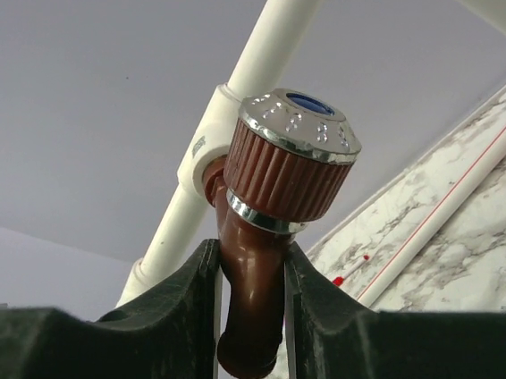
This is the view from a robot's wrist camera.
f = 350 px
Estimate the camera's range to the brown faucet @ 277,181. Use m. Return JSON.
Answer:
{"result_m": 0.109}
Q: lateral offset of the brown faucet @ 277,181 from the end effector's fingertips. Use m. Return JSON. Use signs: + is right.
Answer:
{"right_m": 0.009}
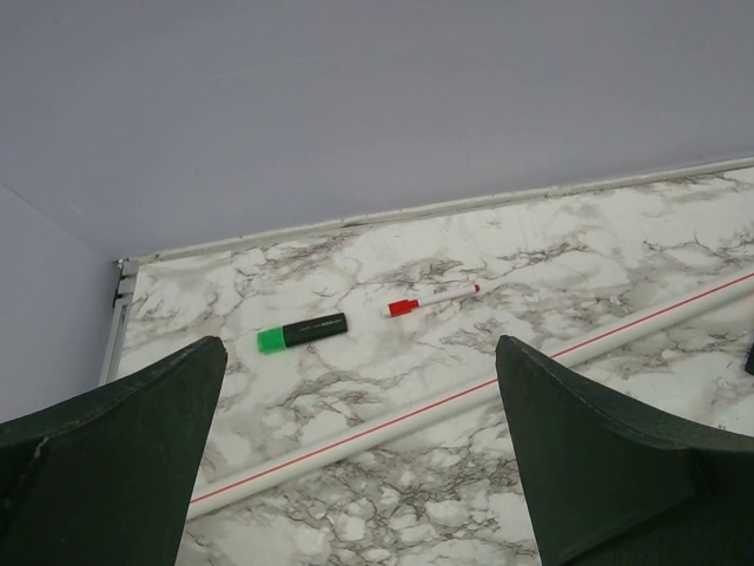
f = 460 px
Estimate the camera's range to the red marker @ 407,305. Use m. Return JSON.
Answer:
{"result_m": 0.526}
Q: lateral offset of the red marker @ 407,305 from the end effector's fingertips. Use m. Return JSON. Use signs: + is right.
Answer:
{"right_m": 0.037}
